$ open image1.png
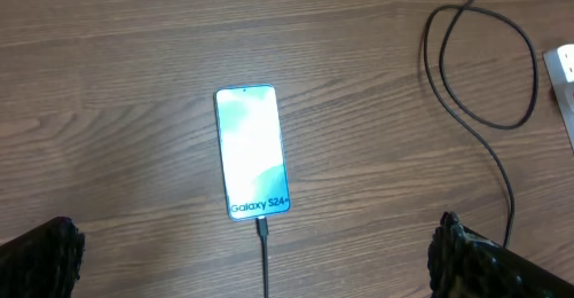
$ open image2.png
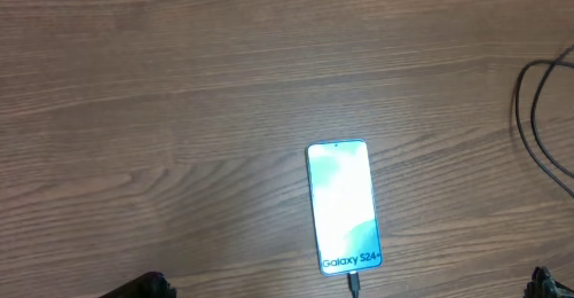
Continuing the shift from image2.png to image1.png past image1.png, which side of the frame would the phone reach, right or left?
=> left
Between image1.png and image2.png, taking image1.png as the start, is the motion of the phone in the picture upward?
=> no
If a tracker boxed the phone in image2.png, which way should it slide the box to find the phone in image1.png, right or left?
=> left
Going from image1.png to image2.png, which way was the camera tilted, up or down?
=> up
